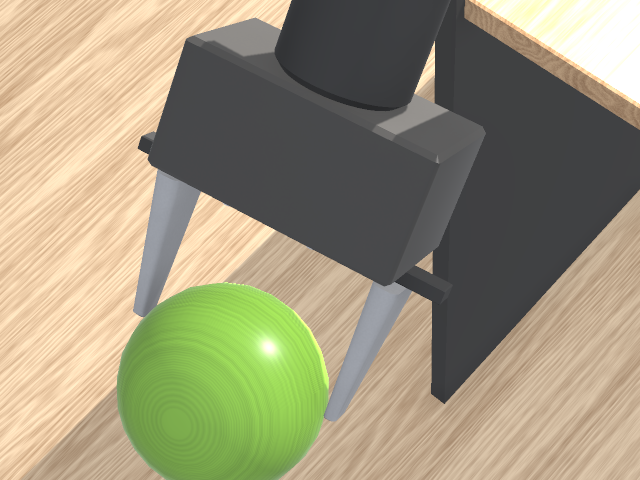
how far apart the spot at pixel (288, 13) and the spot at pixel (581, 152)
a: 111 cm
b: 52 cm
a
Say the depth of the spot at pixel (288, 13).
a: 50 cm
b: 225 cm
c: 106 cm
a
The spot at pixel (327, 347) or the spot at pixel (583, 116), which one's closer?
a: the spot at pixel (583, 116)
b: the spot at pixel (327, 347)
a
Which lies at the greater depth: the spot at pixel (581, 152) or the spot at pixel (242, 60)?
a: the spot at pixel (242, 60)
b: the spot at pixel (581, 152)
b
The spot at pixel (549, 381) is less than 100 cm from camera, true?
a: No
b: Yes
a
Tell me the distance between the spot at pixel (242, 60) and the spot at pixel (583, 116).
a: 274 cm
b: 170 cm
c: 105 cm
d: 65 cm
c
What's the distance to the spot at pixel (359, 395) from the camera position?
a: 121 cm
b: 84 cm
c: 59 cm
d: 174 cm
d
Distance, the spot at pixel (359, 395) to the spot at pixel (327, 347)?
a: 7 cm
b: 11 cm
a
